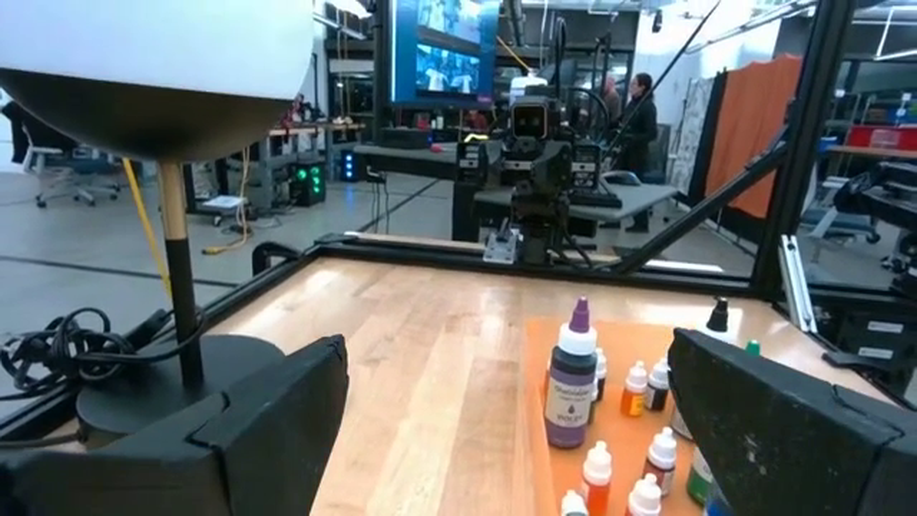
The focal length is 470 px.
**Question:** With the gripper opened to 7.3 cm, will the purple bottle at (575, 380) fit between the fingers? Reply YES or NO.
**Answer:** YES

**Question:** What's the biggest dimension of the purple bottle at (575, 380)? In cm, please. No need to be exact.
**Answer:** 12 cm

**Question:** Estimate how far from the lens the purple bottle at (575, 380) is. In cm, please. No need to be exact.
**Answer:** 35 cm

